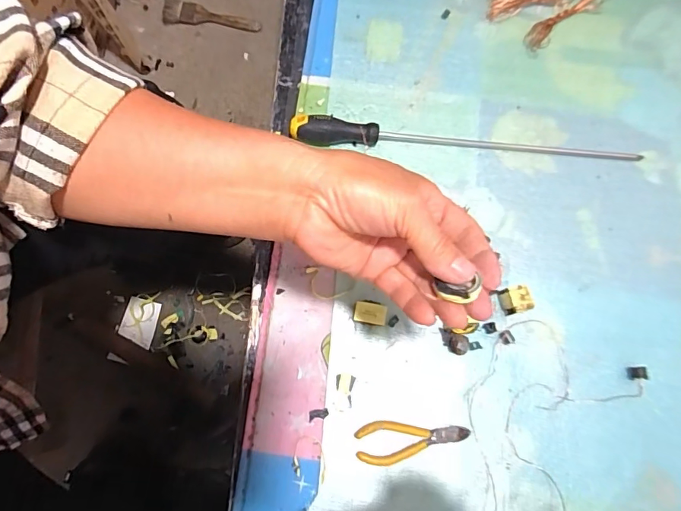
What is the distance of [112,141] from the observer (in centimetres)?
25.1

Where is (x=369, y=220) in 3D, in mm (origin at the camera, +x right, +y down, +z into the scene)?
(16, -19, 249)

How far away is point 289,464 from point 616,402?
32.3 cm

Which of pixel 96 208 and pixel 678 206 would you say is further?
pixel 678 206

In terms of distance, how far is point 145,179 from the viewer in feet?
0.847

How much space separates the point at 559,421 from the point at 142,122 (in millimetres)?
444

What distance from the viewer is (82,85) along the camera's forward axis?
0.251 meters

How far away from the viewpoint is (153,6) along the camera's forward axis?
85.8cm

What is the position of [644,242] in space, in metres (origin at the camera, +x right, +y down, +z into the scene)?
(0.323, -0.014, 0.494)

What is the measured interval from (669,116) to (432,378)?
1.356 ft

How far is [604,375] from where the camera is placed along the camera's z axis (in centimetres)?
45.7

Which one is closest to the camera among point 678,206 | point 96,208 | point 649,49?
point 96,208

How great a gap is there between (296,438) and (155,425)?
1.235 feet

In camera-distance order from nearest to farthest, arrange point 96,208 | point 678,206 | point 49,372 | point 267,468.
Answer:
point 96,208, point 267,468, point 678,206, point 49,372

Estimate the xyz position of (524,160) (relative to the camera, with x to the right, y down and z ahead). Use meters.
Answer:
(0.203, -0.106, 0.509)

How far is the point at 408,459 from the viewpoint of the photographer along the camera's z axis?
425mm

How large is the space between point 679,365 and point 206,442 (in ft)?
2.021

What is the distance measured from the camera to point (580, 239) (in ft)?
1.614

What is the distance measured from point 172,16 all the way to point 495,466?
0.920m

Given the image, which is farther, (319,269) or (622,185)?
(622,185)

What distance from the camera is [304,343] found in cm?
44.4

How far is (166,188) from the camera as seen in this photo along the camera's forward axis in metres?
0.260

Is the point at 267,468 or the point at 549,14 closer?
the point at 267,468
